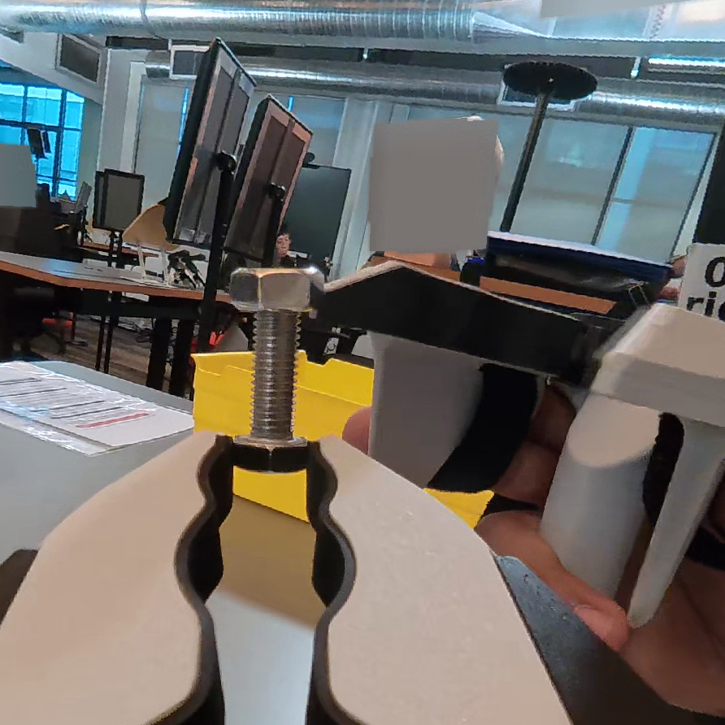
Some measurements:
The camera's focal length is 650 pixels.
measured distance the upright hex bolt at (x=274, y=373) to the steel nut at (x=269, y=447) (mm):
15
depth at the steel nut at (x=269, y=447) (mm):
131
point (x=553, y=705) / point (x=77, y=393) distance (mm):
749
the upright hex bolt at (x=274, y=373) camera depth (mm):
134
